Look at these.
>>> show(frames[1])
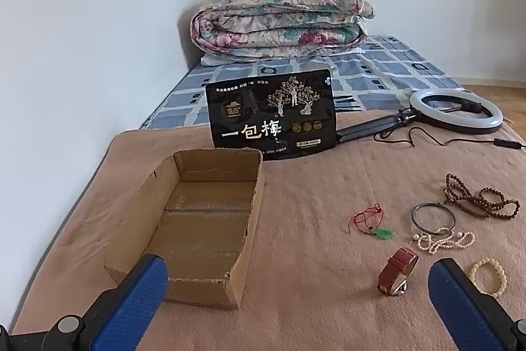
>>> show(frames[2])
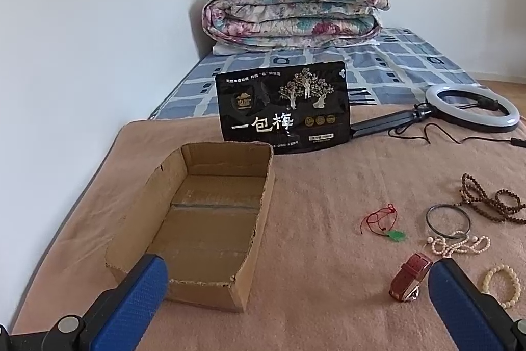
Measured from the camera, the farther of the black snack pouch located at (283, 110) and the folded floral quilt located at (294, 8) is the folded floral quilt.
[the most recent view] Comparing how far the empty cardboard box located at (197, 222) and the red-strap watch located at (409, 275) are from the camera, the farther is the empty cardboard box.
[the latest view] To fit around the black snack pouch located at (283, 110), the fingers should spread 15.8 cm.
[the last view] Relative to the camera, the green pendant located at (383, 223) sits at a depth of 41.6 cm.
